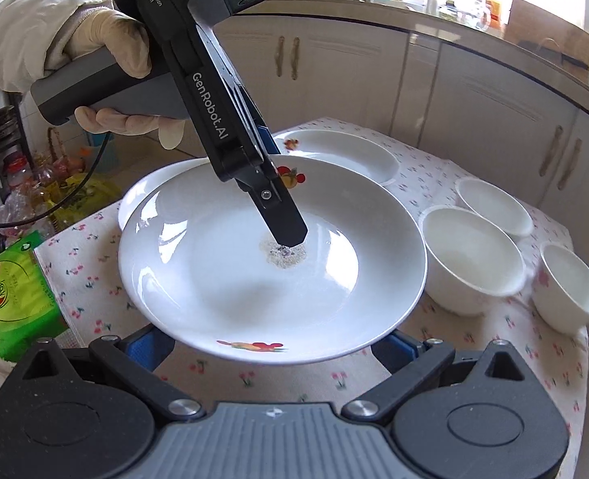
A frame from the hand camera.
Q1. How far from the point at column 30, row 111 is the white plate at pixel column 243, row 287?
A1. 1.726 m.

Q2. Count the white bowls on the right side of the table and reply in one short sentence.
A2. There are three white bowls.

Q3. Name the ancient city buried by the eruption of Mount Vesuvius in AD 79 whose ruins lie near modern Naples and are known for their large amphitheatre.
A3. Pompeii

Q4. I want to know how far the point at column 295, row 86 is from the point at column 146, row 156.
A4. 1.098 m.

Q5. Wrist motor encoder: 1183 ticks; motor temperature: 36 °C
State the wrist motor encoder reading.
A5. 1183 ticks

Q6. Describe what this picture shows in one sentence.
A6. A gloved hand works a black gripper that holds a white plate with small painted decorations over a floral-covered table, with more white dishes and pale cabinets behind.

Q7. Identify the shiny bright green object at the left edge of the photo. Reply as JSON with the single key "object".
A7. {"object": "packet"}

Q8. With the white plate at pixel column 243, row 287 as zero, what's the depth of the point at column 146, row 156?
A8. 1.407 m.

